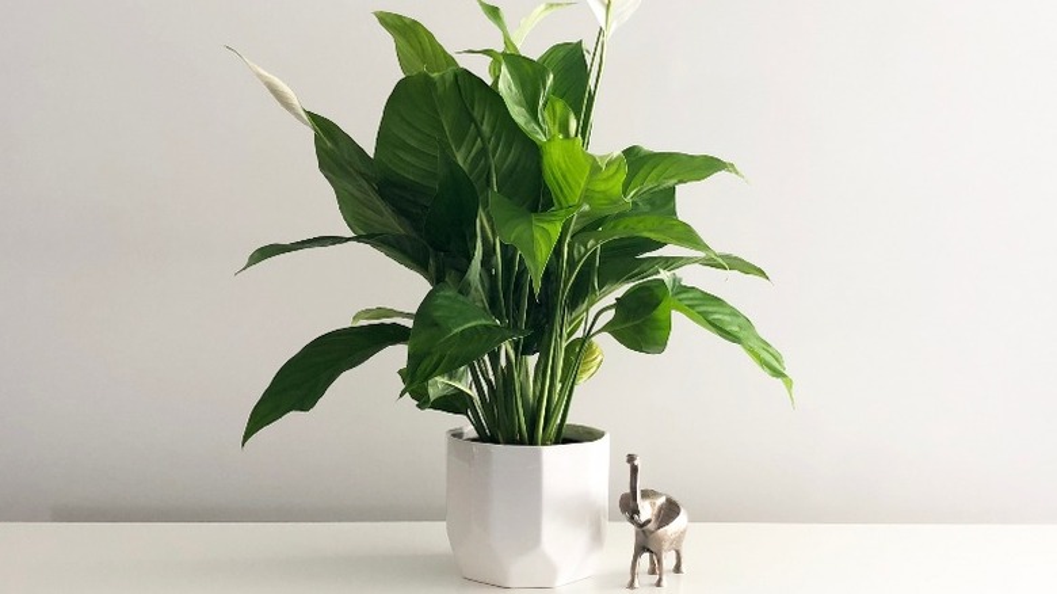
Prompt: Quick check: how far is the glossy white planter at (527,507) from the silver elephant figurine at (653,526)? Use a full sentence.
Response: The vector from the glossy white planter at (527,507) to the silver elephant figurine at (653,526) has a length of 0.12 meters.

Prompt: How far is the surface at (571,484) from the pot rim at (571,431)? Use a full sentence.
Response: The surface at (571,484) and the pot rim at (571,431) are 0.10 meters apart.

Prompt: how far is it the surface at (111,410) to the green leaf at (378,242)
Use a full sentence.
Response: The actual distance between the surface at (111,410) and the green leaf at (378,242) is close to 0.50 meters.

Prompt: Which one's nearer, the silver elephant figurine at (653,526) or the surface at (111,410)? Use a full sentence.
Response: Comparing the silver elephant figurine at (653,526) and the surface at (111,410), the smaller distance from the camera belongs to the silver elephant figurine at (653,526).

